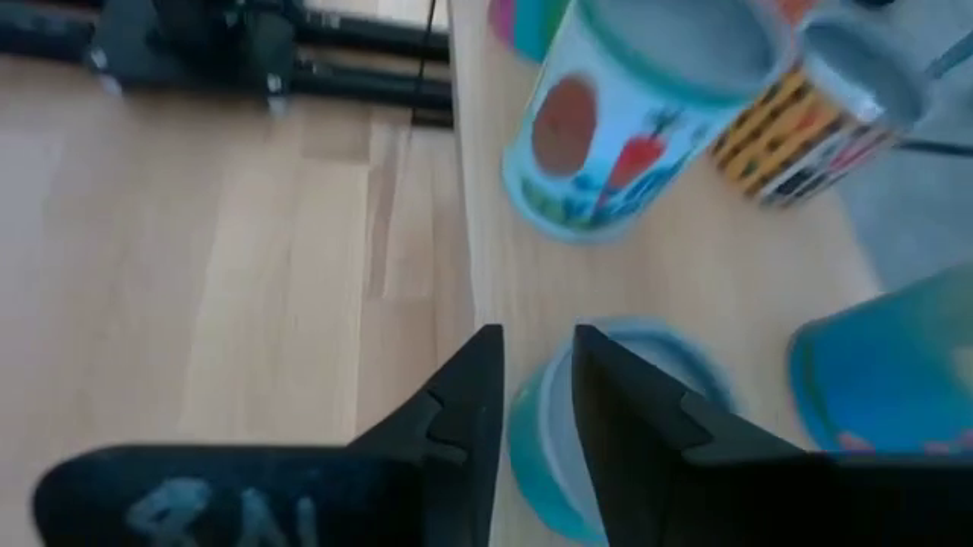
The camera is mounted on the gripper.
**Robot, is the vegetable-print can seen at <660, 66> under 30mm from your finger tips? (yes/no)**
no

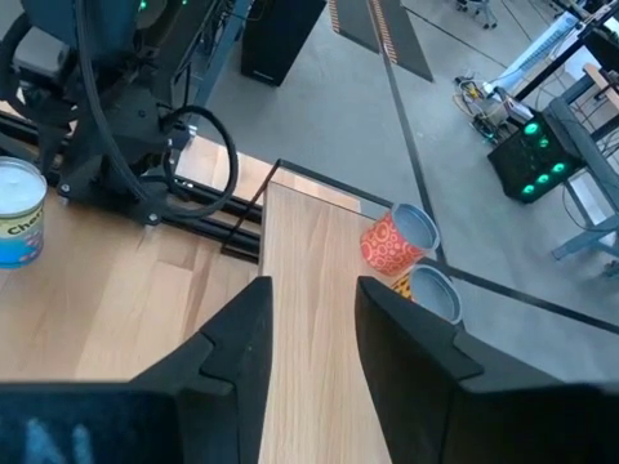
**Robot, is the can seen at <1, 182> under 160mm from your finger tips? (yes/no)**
no

